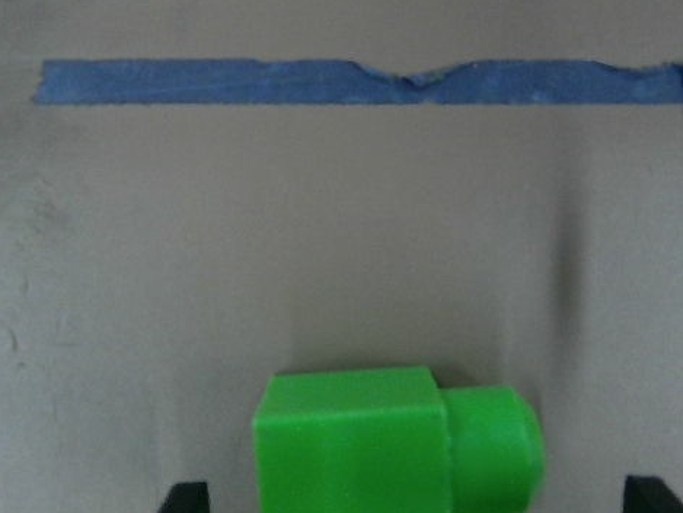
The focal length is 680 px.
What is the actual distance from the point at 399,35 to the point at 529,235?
2.18 inches

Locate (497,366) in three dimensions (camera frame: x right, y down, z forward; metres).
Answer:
(0.037, 0.026, 0.162)

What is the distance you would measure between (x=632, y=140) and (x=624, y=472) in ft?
0.26

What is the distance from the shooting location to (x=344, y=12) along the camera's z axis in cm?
15.5

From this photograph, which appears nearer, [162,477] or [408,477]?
[408,477]

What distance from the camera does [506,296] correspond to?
0.16 meters

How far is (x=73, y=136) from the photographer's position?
0.16m

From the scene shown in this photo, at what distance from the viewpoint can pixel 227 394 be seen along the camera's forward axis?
0.538 ft

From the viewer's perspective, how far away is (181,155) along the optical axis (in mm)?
159

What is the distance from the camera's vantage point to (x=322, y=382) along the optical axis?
0.499ft

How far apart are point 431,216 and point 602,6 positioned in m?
0.06

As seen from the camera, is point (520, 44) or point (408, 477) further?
point (520, 44)

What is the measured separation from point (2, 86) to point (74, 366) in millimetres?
67

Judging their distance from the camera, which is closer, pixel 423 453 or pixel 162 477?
pixel 423 453

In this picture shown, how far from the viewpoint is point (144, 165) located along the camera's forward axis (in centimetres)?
15.9

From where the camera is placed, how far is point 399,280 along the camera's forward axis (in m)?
0.16

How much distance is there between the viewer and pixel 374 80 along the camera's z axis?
0.513 feet

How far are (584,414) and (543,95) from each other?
0.252ft

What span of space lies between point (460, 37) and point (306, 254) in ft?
0.20

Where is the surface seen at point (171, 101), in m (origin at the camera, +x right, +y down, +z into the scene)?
(-0.039, -0.036, 0.158)

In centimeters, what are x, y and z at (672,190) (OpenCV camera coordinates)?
(7.8, -1.6, 15.7)
